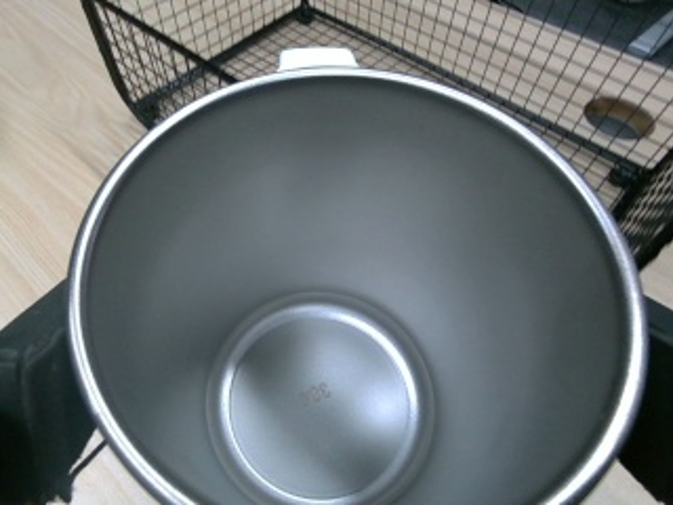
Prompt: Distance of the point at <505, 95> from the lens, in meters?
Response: The depth is 0.377 m.

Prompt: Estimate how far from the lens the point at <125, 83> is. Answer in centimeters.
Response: About 32.1 cm.

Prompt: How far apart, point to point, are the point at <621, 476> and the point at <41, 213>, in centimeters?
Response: Looks like 36.4 cm.

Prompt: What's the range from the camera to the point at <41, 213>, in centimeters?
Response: Depth: 29.2 cm.

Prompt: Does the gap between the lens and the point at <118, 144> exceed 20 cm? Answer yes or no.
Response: Yes.

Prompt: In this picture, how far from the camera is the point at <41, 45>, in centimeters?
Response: I'd say 39.5 cm.

